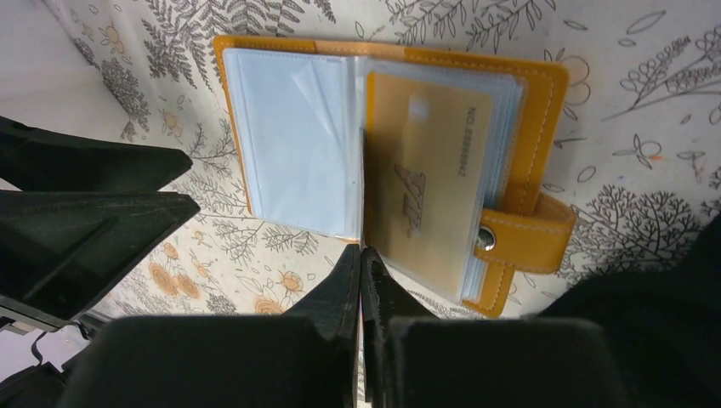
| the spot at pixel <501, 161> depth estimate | 4.8 inches. |
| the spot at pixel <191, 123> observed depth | 9.0 inches. |
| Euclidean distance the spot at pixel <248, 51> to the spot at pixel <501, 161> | 4.7 inches. |
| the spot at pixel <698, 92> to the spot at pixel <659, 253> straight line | 2.3 inches. |
